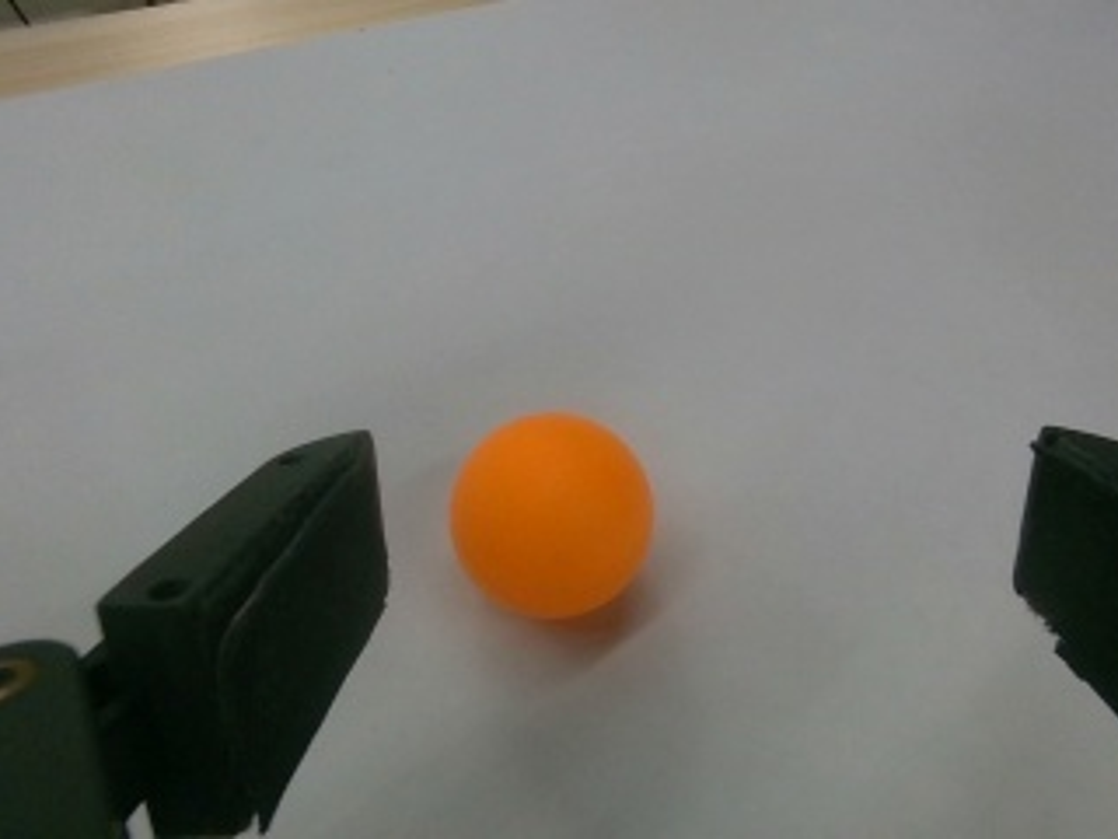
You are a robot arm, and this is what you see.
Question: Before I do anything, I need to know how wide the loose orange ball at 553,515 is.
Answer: 4cm

